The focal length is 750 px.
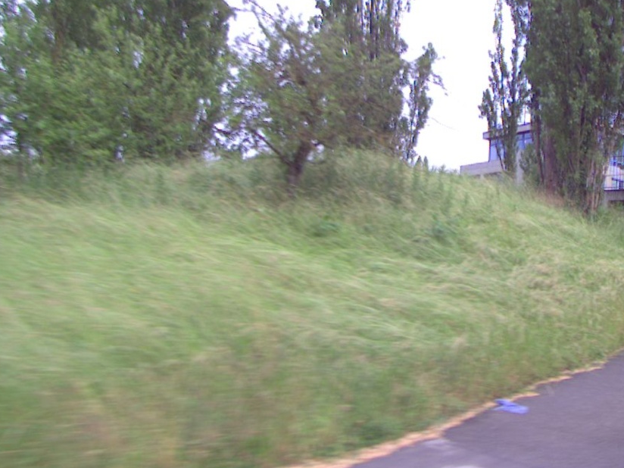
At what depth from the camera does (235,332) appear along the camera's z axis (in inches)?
268

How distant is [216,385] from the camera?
5.51 metres

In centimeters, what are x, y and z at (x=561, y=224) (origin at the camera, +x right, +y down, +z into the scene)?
(601, -24, 1757)

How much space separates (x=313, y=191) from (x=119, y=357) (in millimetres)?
8443

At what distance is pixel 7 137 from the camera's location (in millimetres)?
16516

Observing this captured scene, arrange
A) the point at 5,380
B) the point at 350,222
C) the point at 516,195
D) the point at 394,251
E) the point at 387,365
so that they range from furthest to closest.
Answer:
1. the point at 516,195
2. the point at 350,222
3. the point at 394,251
4. the point at 387,365
5. the point at 5,380

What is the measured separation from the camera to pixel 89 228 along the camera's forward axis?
35.6ft

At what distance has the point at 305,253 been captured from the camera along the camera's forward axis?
11.0 metres

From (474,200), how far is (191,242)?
816 cm

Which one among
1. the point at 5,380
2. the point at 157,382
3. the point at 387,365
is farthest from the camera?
the point at 387,365

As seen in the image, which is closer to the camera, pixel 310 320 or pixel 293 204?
pixel 310 320

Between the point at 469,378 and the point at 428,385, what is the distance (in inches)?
20.4

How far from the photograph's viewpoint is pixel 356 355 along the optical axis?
6515mm

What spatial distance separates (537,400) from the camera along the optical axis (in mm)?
7184

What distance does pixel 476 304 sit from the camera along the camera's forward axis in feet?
30.7

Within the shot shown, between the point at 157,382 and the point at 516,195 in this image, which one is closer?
the point at 157,382

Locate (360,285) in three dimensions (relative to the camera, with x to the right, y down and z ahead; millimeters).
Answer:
(559, 558, 8505)

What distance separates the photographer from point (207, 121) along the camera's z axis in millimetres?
13013

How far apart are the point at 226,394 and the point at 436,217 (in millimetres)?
8174

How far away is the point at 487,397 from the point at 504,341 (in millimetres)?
960

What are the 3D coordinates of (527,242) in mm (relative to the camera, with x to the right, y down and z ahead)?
(4317, 162, 14668)

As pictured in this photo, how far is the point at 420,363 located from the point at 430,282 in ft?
10.1

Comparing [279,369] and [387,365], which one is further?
[387,365]
